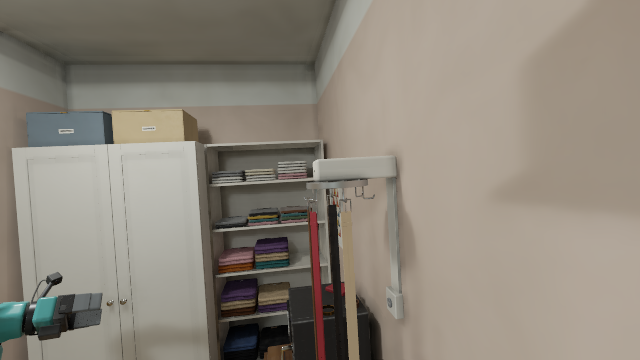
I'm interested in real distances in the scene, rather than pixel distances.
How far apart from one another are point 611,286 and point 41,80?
2.889 meters

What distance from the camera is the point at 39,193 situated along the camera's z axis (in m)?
1.648

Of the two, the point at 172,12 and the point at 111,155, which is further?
the point at 111,155

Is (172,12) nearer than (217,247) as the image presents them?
Yes

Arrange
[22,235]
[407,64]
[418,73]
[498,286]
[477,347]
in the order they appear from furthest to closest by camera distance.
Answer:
1. [22,235]
2. [407,64]
3. [418,73]
4. [477,347]
5. [498,286]

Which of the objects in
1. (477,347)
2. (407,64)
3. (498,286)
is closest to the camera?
(498,286)

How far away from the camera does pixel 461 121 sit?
579 millimetres

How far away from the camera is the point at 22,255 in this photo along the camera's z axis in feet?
5.354

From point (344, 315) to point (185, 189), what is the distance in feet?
4.055

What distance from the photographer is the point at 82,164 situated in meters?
1.680

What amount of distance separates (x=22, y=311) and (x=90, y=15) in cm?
166.2

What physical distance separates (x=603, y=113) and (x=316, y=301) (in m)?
0.779

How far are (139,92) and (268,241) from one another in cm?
156.9

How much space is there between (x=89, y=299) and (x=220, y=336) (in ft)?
5.311

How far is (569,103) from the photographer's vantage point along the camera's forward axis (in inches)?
14.41

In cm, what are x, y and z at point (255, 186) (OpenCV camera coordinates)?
(-54.3, 5.5, 237.8)

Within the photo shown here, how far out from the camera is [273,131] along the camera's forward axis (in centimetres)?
241.2

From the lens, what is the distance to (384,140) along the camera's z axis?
993mm

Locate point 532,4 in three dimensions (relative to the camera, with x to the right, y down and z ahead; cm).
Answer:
(30.7, -25.4, 40.8)

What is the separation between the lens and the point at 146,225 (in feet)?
5.697

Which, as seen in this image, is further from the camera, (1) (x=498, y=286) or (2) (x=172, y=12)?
(2) (x=172, y=12)

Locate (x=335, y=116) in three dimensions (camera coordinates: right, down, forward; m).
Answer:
(0.096, -0.394, 1.756)

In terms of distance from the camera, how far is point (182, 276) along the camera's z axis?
1.771 m
